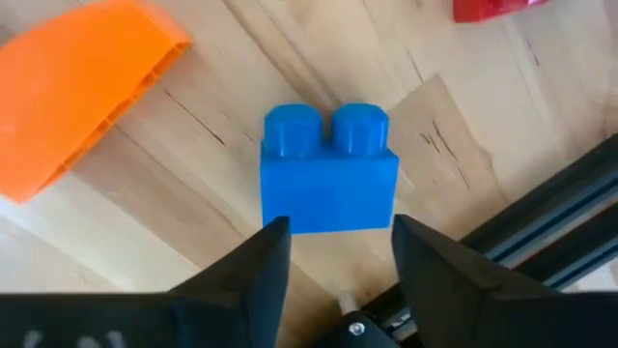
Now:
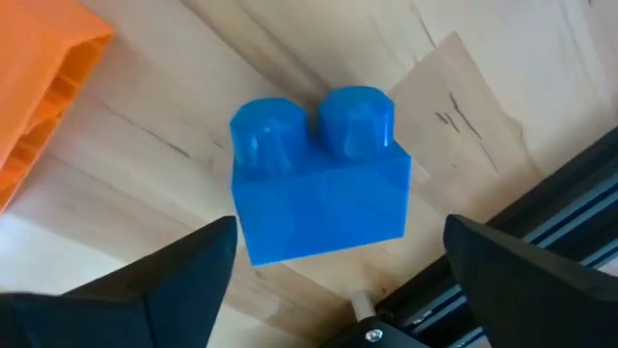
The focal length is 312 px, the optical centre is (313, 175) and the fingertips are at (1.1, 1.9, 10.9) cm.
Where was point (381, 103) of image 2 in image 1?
[379, 116]
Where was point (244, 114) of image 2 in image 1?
[276, 112]
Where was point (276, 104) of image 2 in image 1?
[301, 109]
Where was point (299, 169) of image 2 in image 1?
[312, 157]
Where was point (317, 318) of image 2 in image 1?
[305, 314]
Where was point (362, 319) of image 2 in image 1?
[347, 313]
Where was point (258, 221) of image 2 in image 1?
[278, 192]
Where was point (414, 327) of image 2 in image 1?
[393, 330]
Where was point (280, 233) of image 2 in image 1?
[293, 206]
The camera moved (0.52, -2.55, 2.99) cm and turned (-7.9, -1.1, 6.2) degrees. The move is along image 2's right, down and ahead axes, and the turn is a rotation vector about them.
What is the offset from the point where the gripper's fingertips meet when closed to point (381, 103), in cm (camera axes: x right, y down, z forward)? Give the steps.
In image 1: (379, 116)
Lens distortion: small
Corrected for the turn = (379, 116) rotated by (7.9, 1.1, -6.2) degrees = (378, 62)
Shift in y = 62 - 103 = -41 px
Pixels from centre = 62 - 175 = -113 px
Depth = (focal length * move down - pixels from centre * move ahead) / shift = (312 * (-2.55) - (-113) * 2.99) / (-41) = (-795.6 - (-337.87)) / (-41) = -457.73 / (-41) = 11.2 cm
Right of the camera = (x - centre x) * depth / focal length = (381 - 313) * 11.2 / 312 = 2.4 cm
Down from the camera = (y - centre y) * depth / focal length = (103 - 175) * 11.2 / 312 = -2.6 cm
From the fingertips = (right, down, depth) - fingertips = (2.4, -2.6, 11.2) - (1.1, 1.9, 10.9) = (1.3, -4.5, 0.3) cm
Between the fingers? no
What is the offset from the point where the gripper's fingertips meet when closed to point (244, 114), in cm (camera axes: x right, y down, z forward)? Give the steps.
In image 1: (276, 112)
Lens distortion: small
Corrected for the turn = (276, 112) rotated by (7.9, 1.1, -6.2) degrees = (272, 70)
Shift in y = 70 - 114 = -44 px
Pixels from centre = 70 - 175 = -105 px
Depth = (focal length * move down - pixels from centre * move ahead) / shift = (312 * (-2.55) - (-105) * 2.99) / (-44) = (-795.6 - (-313.95)) / (-44) = -481.65 / (-44) = 10.9 cm
Right of the camera = (x - centre x) * depth / focal length = (244 - 313) * 10.9 / 312 = -2.4 cm
Down from the camera = (y - centre y) * depth / focal length = (114 - 175) * 10.9 / 312 = -2.1 cm
From the fingertips = (right, down, depth) - fingertips = (-2.4, -2.1, 10.9) - (1.1, 1.9, 10.9) = (-3.5, -4.0, 0.0) cm
Between the fingers? no
